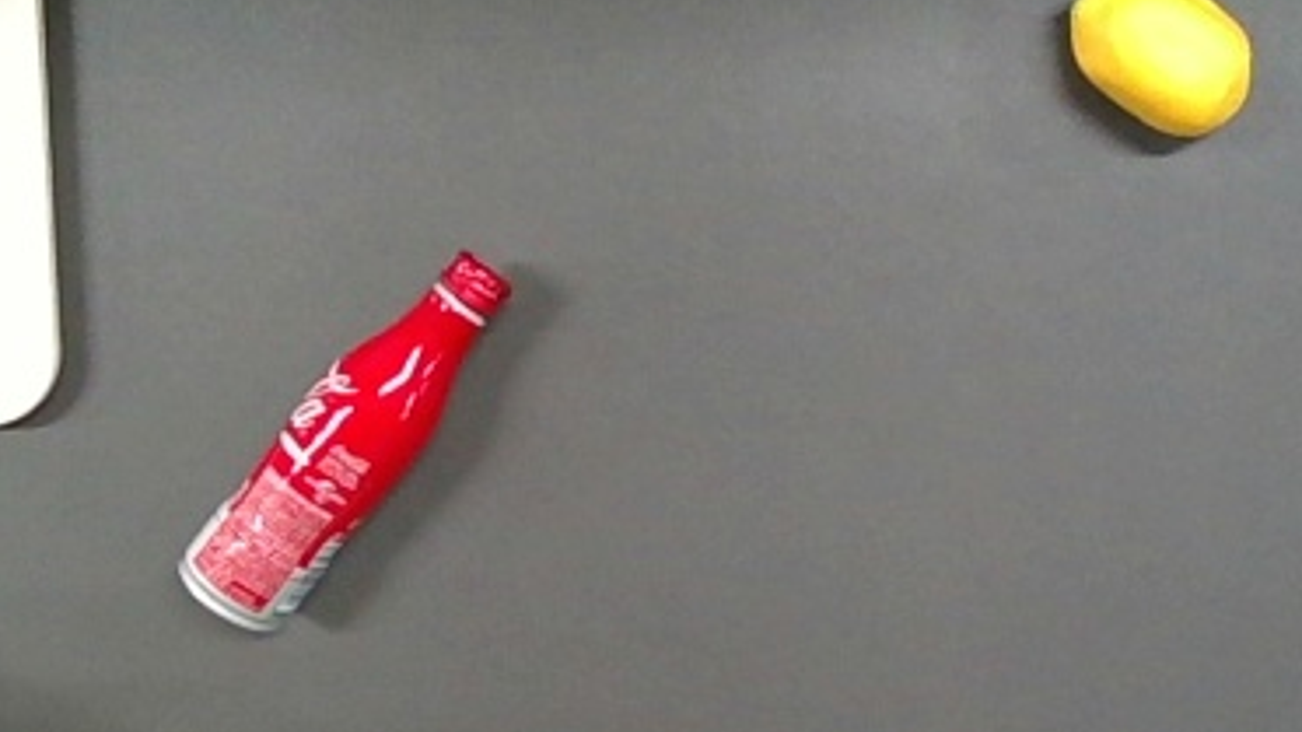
For the bottle at (x=365, y=418), the width is 51 mm.
The estimate for the length of the bottle at (x=365, y=418) is 194 mm.
The scene depth at the bottle at (x=365, y=418) is 568 mm.
